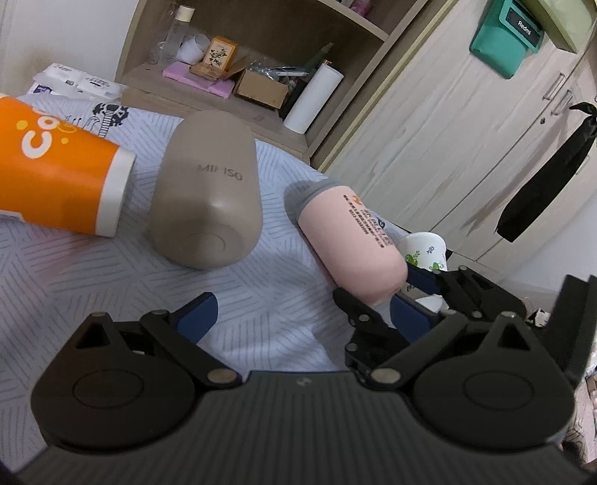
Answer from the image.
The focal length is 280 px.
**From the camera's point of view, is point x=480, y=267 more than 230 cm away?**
Nope

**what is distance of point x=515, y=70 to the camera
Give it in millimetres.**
That's 372 mm.

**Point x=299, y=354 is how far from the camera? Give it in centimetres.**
Roughly 18.0 cm from the viewpoint.

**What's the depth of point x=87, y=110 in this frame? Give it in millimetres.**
That's 183 mm.

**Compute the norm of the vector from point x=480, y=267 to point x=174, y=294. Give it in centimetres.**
116.0 cm

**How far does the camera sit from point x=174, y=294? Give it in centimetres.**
Its depth is about 16.2 cm.

